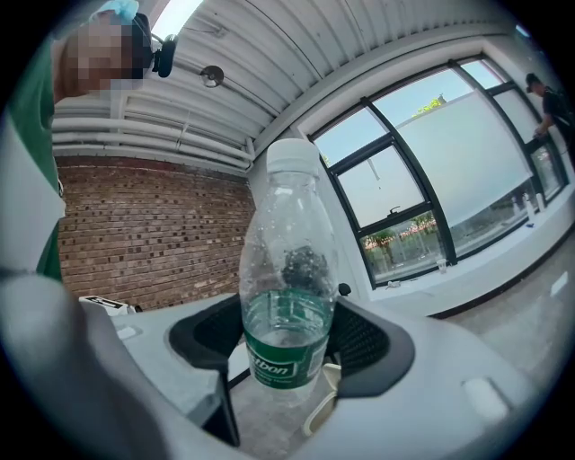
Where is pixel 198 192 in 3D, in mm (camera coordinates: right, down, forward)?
(-1054, -433, 1400)

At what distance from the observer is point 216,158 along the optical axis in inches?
57.42

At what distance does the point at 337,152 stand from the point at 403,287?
1.702 m

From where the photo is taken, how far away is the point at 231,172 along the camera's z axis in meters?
1.867

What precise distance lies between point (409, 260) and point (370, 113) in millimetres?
1776

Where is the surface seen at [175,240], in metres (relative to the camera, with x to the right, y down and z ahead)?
(-1.056, 0.104, 1.064)

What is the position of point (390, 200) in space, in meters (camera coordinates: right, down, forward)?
(1.087, -0.302, 1.215)

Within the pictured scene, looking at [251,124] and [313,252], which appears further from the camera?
[251,124]

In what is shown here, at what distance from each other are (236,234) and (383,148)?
6.509ft

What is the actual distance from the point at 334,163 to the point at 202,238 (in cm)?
177.0

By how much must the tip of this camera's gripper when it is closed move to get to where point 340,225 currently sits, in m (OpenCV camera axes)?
(0.537, -0.087, 1.183)

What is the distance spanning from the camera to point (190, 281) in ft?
3.427

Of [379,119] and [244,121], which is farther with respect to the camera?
[244,121]

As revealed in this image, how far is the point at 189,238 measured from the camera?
1.172 metres

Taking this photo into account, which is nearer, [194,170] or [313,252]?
[313,252]

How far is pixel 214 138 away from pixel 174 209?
112.9 centimetres

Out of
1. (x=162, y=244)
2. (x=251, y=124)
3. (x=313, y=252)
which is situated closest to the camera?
(x=313, y=252)

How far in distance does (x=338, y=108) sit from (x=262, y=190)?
5.004 ft

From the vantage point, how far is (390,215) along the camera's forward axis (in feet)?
4.020

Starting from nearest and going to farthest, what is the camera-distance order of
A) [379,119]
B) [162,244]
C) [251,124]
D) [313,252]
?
[313,252] < [162,244] < [379,119] < [251,124]

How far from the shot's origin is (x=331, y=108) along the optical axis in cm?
129.6

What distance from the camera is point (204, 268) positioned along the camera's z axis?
3.897 ft

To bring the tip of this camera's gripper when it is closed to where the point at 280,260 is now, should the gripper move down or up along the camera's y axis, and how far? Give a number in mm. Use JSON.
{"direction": "up", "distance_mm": 39}

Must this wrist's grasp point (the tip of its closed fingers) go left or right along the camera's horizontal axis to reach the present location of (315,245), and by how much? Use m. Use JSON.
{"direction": "right", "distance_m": 0.020}

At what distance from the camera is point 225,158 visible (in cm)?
154.1

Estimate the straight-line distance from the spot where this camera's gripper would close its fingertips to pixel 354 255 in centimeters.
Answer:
130.1

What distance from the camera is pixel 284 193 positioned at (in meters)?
0.066
